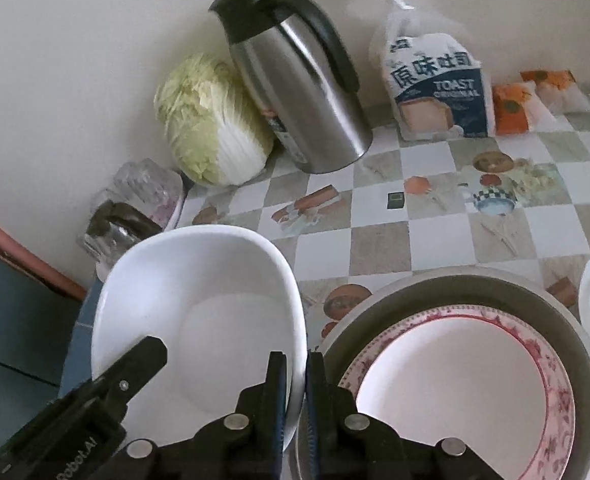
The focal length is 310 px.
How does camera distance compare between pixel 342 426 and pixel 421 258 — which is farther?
pixel 421 258

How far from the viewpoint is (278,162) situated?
19.77 inches

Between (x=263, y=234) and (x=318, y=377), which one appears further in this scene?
(x=263, y=234)

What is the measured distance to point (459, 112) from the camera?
0.319m

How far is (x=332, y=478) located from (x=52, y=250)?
58.31 inches

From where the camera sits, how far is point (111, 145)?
0.595 meters

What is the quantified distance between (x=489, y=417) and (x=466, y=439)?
0.023 m

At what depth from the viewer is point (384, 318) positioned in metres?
0.221

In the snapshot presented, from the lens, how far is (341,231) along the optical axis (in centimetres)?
36.0

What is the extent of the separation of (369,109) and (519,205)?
0.290 m

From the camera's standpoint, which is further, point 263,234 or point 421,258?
point 263,234

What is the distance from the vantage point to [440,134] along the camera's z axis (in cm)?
36.1

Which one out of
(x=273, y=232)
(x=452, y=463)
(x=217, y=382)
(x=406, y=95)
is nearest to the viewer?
(x=452, y=463)

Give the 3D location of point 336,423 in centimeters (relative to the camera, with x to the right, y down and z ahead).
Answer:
(1.1, 4.9, 7.3)

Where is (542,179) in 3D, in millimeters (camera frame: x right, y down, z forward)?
(282, -79, 271)

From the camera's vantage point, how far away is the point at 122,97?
0.491 m

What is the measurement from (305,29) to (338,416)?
0.369 meters

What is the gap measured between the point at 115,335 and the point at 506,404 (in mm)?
260

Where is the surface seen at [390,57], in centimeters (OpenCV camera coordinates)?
(10.6, -20.9, 29.7)

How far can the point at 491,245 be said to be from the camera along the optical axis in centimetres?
26.7

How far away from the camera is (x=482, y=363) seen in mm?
187

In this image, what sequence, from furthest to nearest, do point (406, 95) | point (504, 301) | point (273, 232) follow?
point (273, 232) > point (406, 95) > point (504, 301)

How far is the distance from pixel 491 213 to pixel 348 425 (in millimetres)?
300
